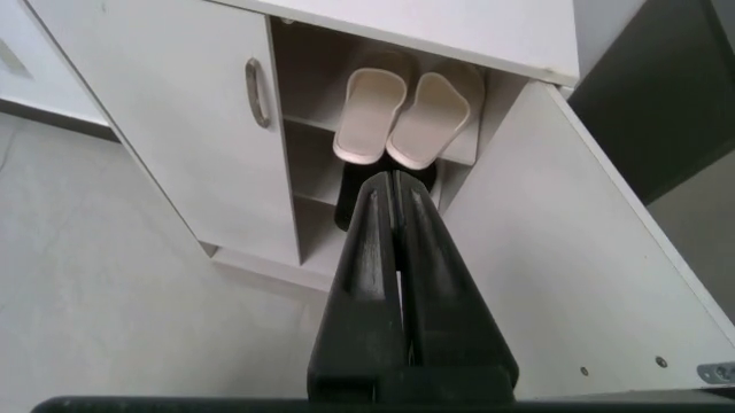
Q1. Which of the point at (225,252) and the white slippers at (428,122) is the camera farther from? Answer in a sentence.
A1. Of the point at (225,252) and the white slippers at (428,122), the one farther from the camera is the point at (225,252).

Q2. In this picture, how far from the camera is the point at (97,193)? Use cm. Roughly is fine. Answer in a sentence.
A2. From where the picture was taken, the point at (97,193) is about 107 centimetres away.

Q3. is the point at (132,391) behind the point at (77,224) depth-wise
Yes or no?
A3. No

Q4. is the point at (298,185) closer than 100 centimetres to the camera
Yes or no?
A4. Yes

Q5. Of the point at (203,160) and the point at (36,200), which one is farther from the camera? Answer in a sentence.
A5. Depth comparison of the point at (36,200) and the point at (203,160): the farther is the point at (36,200).

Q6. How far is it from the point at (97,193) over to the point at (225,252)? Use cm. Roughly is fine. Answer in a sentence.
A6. In the real scene, the point at (97,193) and the point at (225,252) are separated by 42 centimetres, point to point.

